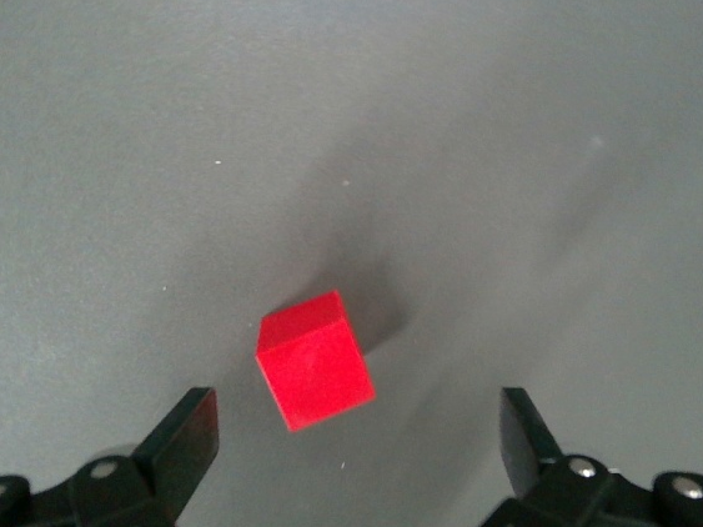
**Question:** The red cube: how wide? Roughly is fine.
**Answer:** 33 mm

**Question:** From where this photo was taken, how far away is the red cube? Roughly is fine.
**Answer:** 170 mm

